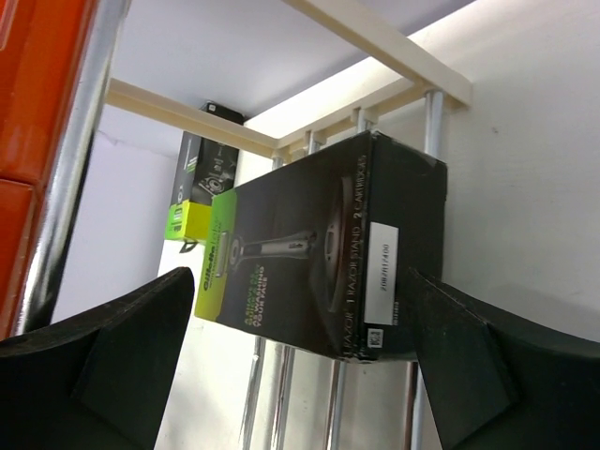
Does the gripper move away from the box at pixel <313, 243> when it travels right? -> no
In the picture, does the shelf bar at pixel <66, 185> sit to the left or to the right of the jaws of the gripper? -> left
Would a 4 cm advance along the gripper axis leave the fingertips short of the level of the box at pixel <313, 243>? -> no
Would a robot that picked up the box at pixel <313, 243> and carried it to the shelf bar need to move it farther from the camera or closer to the camera? -> closer
